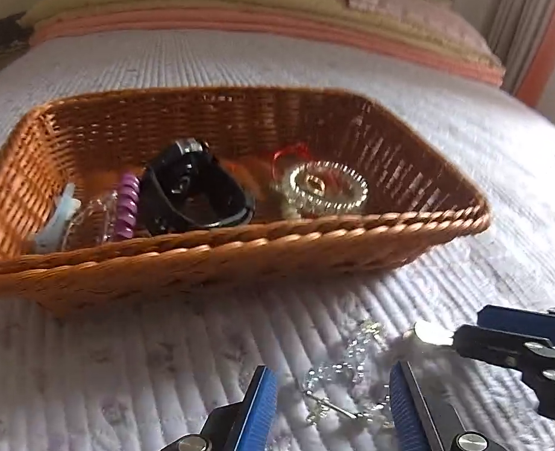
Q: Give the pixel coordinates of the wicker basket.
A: column 226, row 252
